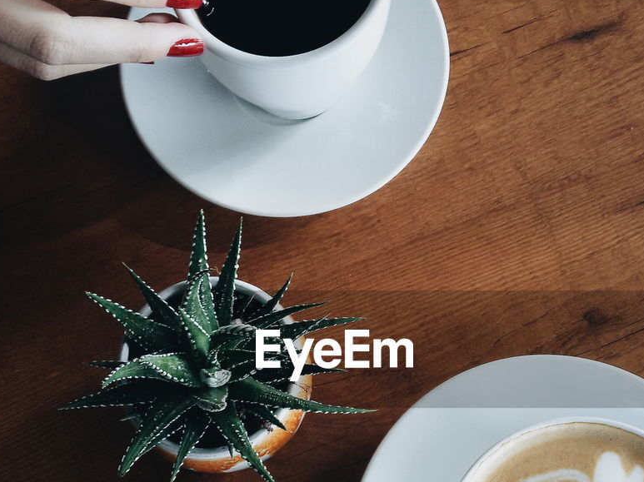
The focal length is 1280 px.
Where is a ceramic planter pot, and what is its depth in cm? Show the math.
Position in the image: (261, 435)
Edges: (214, 275), (242, 469)
Size in pixels = √((242 − 214)² + (469 − 275)²) = 196 px
Real size ≈ 7.8 cm
Distance = focal length × real size ÷ size in pixels = 1280 × 7.8 ÷ 196 = 50.9 cm
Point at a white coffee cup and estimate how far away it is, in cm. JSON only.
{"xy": [316, 66], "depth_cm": 47.9}
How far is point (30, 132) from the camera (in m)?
0.570
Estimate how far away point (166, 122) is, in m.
0.533
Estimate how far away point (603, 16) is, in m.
0.567
